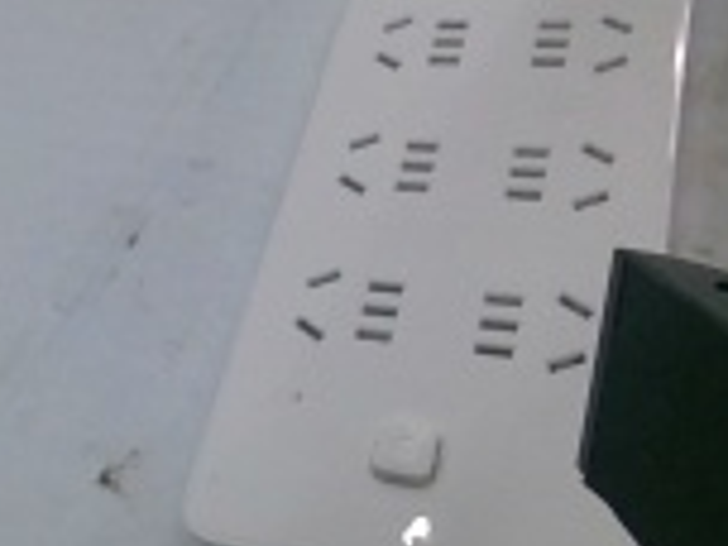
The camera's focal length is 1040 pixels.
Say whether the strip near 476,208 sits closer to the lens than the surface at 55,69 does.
Yep.
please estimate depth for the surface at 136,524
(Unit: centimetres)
24.5 cm.
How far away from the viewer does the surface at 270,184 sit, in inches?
11.9 in.
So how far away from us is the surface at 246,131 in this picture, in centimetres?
31.6 cm.
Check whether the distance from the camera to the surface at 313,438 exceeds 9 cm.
Yep.
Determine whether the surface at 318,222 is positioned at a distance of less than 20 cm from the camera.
Nope.
